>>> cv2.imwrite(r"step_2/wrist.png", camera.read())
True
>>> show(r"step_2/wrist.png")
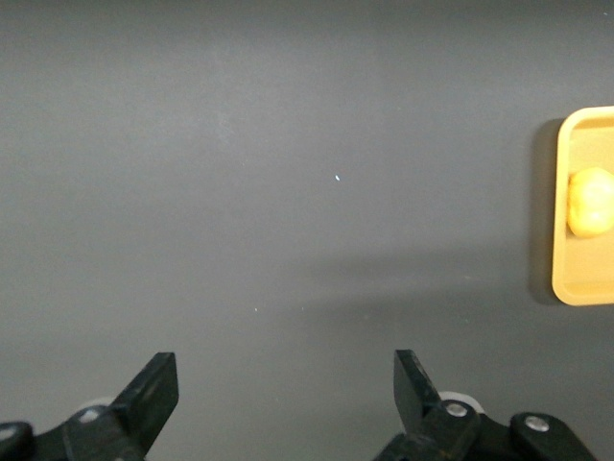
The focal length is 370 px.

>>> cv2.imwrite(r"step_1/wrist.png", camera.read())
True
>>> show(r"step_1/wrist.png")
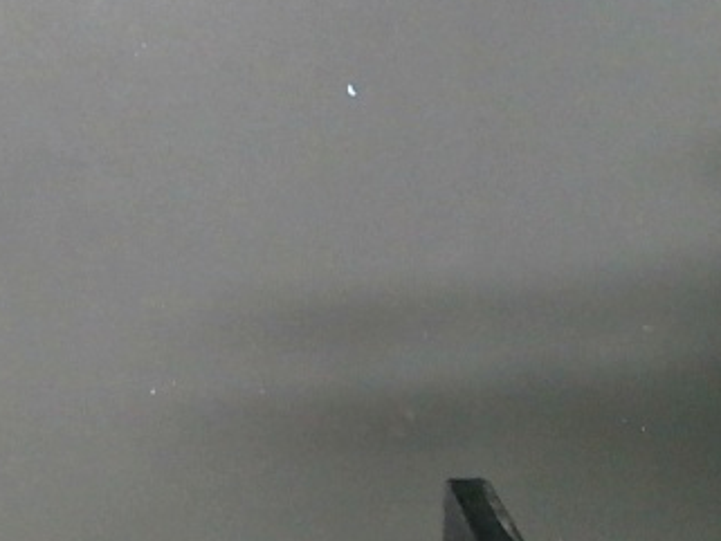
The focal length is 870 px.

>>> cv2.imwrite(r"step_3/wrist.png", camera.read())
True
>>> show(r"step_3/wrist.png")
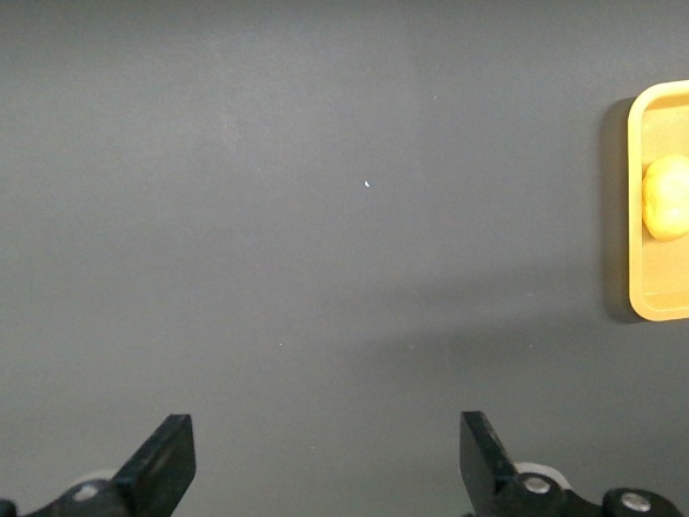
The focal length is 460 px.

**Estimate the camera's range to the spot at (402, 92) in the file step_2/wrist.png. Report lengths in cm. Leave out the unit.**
49.0

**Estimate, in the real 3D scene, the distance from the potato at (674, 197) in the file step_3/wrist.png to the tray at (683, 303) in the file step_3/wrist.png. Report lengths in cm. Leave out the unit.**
13.6

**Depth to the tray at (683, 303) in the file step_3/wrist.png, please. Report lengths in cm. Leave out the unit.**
52.3

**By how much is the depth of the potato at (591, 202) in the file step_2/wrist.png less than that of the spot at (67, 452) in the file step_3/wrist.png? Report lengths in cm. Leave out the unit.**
12.2

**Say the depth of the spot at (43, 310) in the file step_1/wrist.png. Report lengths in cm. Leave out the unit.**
51.4

